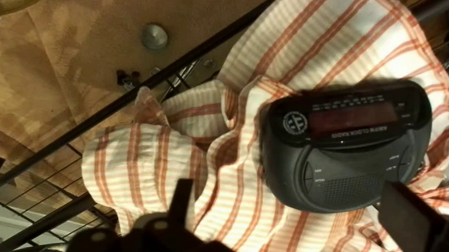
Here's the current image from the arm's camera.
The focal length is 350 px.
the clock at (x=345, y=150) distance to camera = 0.265 m
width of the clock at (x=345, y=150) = 0.136 m
